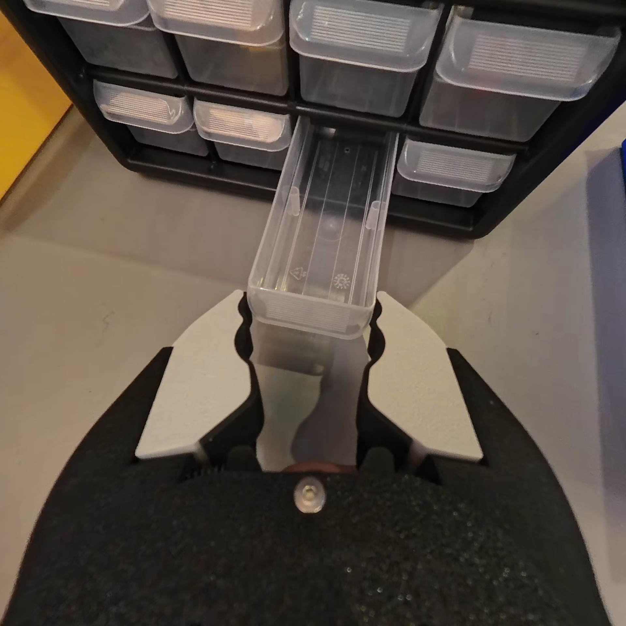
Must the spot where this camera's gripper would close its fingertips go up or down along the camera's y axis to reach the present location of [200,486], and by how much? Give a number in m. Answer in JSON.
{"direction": "down", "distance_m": 0.043}

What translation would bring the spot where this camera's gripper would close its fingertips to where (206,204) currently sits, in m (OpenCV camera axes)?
(-0.079, -0.071, 0.053)

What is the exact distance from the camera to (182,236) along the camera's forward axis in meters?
0.186

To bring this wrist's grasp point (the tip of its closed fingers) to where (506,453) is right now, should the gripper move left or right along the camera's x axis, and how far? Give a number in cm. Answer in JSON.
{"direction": "right", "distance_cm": 4.5}

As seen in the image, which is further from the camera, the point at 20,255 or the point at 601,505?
the point at 20,255

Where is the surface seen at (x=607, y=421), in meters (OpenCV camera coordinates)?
(0.165, 0.060, 0.147)

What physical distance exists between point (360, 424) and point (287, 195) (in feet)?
0.383

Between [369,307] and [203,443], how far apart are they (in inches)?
3.04

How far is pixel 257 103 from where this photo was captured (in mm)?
139

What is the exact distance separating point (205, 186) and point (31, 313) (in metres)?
0.138

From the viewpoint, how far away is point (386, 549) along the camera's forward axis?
0.140ft

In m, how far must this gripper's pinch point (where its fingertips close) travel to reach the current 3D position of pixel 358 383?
0.059

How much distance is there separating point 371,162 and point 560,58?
84 mm

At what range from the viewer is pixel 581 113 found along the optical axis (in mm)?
103

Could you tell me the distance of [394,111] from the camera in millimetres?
130

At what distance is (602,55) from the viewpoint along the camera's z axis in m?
0.091

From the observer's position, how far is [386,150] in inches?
5.95

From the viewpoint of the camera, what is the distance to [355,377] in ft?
0.507

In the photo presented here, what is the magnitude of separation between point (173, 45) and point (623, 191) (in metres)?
0.317

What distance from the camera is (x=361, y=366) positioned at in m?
0.157

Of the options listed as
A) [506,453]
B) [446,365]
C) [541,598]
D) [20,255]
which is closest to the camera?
[541,598]

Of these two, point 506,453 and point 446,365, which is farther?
point 446,365

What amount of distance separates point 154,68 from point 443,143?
155 millimetres

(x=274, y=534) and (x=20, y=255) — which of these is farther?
(x=20, y=255)

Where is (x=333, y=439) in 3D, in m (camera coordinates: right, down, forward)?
(0.011, 0.069, 0.143)

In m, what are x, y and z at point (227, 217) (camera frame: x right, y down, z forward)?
(-0.063, -0.070, 0.192)

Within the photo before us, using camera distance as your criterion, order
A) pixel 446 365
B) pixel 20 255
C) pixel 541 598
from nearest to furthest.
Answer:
pixel 541 598
pixel 446 365
pixel 20 255
